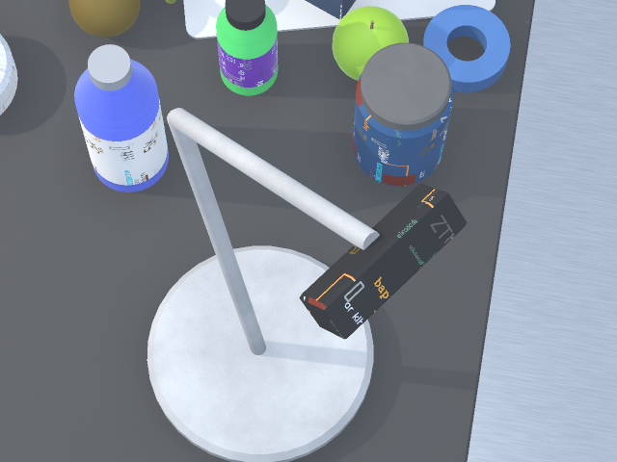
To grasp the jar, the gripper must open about 0.07 meters.
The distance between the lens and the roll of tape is 1.38 meters.
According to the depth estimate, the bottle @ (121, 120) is 1.23 meters from the camera.
